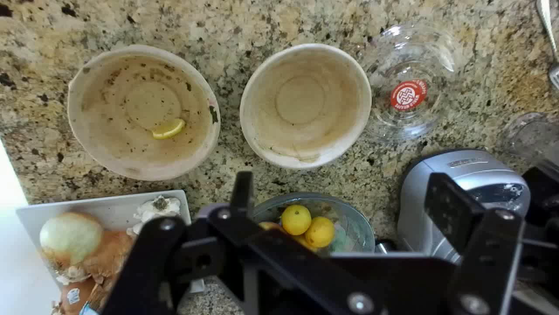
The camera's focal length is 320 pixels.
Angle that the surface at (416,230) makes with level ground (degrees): 90
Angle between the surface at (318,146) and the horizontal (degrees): 62
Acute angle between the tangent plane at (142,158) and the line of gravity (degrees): 31
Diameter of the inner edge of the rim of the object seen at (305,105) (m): 0.189
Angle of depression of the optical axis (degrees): 60
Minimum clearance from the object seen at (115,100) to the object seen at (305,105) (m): 0.031
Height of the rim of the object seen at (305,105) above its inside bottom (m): 0.057
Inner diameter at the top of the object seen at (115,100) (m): 0.189
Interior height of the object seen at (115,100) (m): 0.059
